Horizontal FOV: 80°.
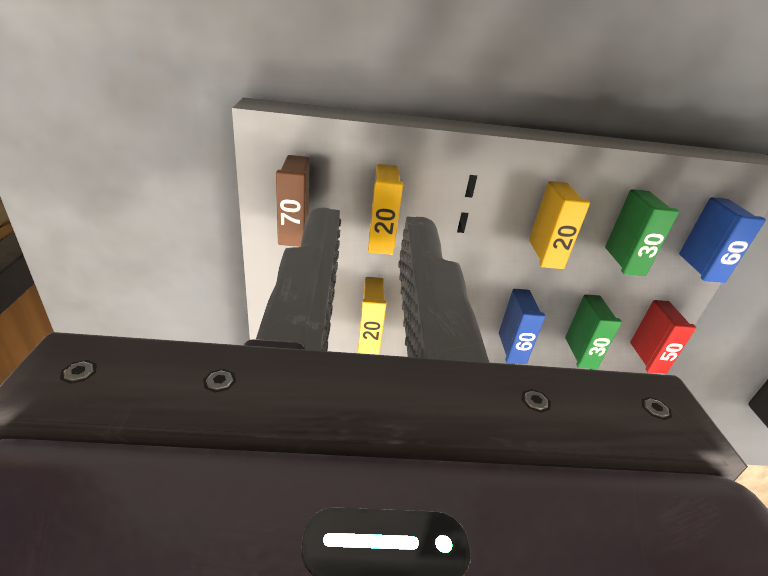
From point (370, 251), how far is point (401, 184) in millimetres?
31

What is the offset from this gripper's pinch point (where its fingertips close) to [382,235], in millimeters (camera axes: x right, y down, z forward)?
(4, -3, 16)

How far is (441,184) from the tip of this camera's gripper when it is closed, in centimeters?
4.7

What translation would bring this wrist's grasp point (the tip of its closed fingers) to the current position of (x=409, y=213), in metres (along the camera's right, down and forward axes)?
(0.016, -0.014, 0.035)

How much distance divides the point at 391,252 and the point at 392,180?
0.03 meters

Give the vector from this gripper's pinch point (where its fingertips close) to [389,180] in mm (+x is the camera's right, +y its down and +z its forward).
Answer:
(7, -22, 5)

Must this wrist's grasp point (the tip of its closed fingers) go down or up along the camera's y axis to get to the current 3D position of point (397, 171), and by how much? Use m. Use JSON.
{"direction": "up", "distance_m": 0.028}

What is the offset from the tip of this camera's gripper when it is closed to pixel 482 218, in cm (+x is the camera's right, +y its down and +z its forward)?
(4.8, -1.2, 3.7)

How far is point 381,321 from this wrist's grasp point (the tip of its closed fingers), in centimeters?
5.3

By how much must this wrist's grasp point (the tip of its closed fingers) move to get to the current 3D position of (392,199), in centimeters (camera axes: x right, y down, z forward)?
(0.8, -1.5, 0.7)

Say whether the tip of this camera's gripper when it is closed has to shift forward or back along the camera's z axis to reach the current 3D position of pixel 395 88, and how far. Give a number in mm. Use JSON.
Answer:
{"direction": "forward", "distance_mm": 23}

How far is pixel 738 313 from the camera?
0.26 metres

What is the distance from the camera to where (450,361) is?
0.261 feet

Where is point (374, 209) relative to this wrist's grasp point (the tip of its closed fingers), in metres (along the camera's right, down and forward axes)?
(0.001, -0.012, 0.009)

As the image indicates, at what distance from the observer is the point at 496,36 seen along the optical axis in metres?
0.17

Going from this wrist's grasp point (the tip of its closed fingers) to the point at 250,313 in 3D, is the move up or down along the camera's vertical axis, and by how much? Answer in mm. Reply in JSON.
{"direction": "down", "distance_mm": 31}

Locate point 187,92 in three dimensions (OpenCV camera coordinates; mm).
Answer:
(-80, -80, 185)

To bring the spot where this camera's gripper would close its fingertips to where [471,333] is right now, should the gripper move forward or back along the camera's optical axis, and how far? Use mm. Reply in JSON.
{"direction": "back", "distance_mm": 56}

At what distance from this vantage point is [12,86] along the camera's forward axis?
0.598 feet
